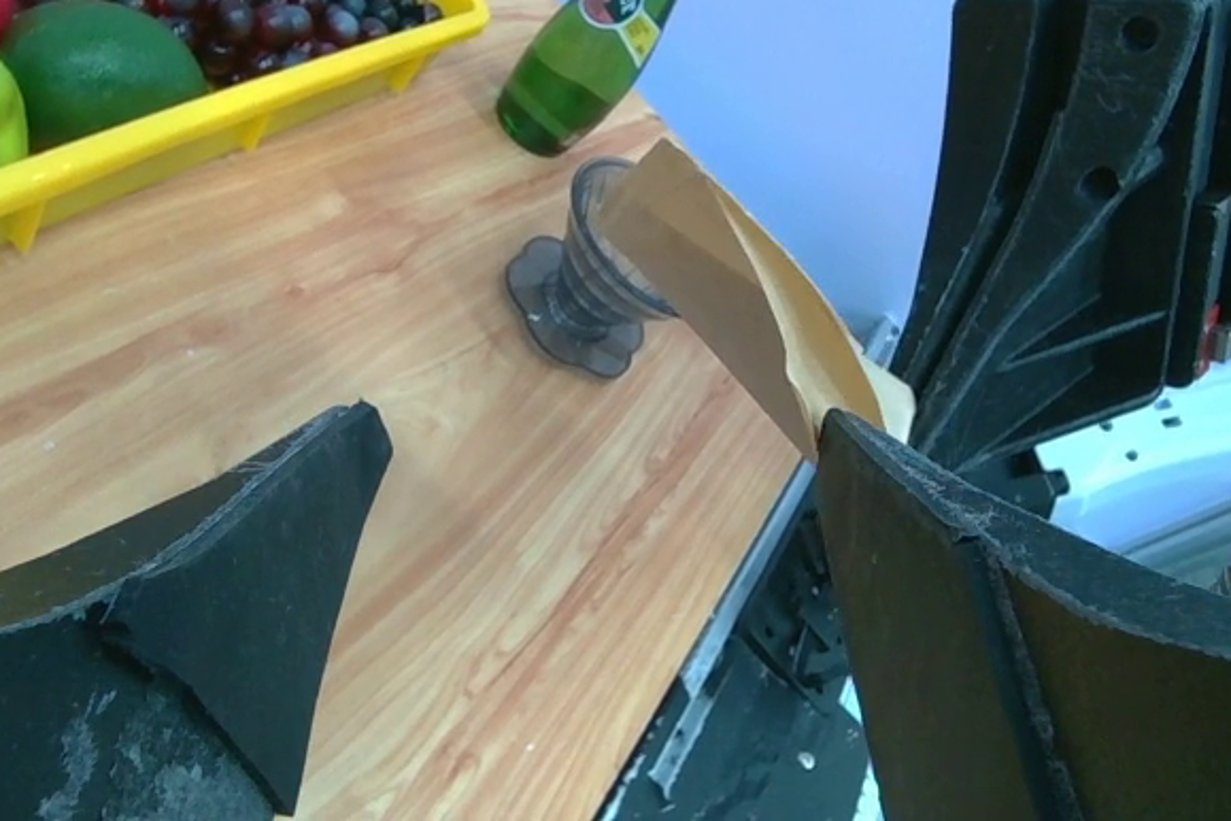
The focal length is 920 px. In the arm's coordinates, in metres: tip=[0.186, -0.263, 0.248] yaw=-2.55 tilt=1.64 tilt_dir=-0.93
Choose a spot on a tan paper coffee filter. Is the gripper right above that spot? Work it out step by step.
Tan paper coffee filter: pixel (677, 224)
Where the gripper would land: (165, 797)
Gap right in the image ≈ 0.021 m
Gap up in the image ≈ 0.064 m
Image right, in the arm's axes = (cos(yaw), sin(yaw)) = (cos(-2.55), sin(-2.55)) = (-0.830, -0.558)
Image up, in the arm's axes = (-sin(yaw), cos(yaw)) = (0.558, -0.830)
Move = gap right · image right + gap up · image up = 0.021 · (-0.830, -0.558) + 0.064 · (0.558, -0.830) = (0.018, -0.065) m
Target = tip + move = (0.186, -0.263) + (0.018, -0.065) = (0.204, -0.328) m
Length of the move = √(0.018² + (-0.065)²) = 0.067 m
Lined up (within 0.02 m)? 0.067 ≥ 0.02, so no
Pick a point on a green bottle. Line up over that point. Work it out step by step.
Green bottle: pixel (589, 49)
Where the gripper would land: (165, 797)
Gap right in the image ≈ 0.094 m
Gap up in the image ≈ 0.415 m
Image right, in the arm's axes = (cos(yaw), sin(yaw)) = (cos(-2.55), sin(-2.55)) = (-0.830, -0.558)
Image up, in the arm's axes = (-sin(yaw), cos(yaw)) = (0.558, -0.830)
Move = gap right · image right + gap up · image up = 0.094 · (-0.830, -0.558) + 0.415 · (0.558, -0.830) = (0.154, -0.397) m
Target = tip + move = (0.186, -0.263) + (0.154, -0.397) = (0.340, -0.660) m
Length of the move = √(0.154² + (-0.397)²) = 0.426 m
Already lined up (within 0.02 m)? 0.426 ≥ 0.02, so no
